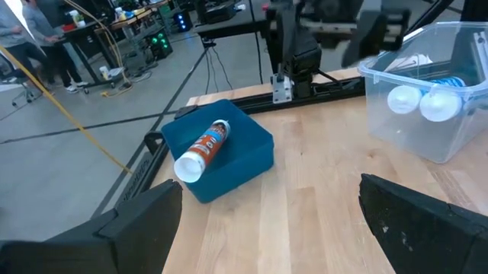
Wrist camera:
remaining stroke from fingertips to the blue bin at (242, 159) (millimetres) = 310
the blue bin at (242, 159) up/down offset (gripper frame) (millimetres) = down by 130
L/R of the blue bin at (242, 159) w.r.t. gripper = left
